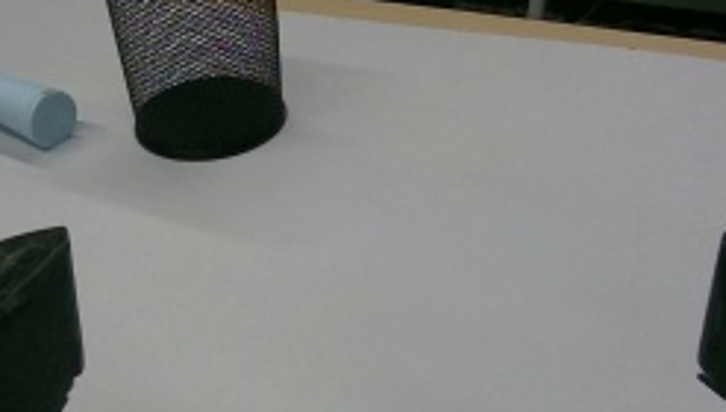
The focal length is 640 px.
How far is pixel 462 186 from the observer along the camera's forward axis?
29.9cm

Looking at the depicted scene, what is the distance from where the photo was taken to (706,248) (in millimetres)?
263

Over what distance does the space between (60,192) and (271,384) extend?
159 mm

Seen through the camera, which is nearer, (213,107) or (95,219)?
(95,219)

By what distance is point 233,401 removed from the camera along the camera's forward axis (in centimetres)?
20.5

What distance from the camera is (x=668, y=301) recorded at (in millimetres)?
239

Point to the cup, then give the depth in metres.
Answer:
[195, 33], 0.284 metres

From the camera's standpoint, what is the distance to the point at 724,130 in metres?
0.335

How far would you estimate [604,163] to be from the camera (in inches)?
12.31

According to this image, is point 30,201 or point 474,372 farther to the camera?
point 30,201

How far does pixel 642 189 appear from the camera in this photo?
0.296 metres

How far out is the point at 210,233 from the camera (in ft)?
0.899

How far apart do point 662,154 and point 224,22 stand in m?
0.218

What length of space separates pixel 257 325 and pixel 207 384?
0.029 meters

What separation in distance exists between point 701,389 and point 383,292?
110mm

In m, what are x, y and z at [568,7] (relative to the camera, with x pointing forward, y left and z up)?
(1.818, -0.574, 0.555)

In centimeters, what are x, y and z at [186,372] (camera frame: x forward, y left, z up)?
(21.5, 6.0, -5.7)
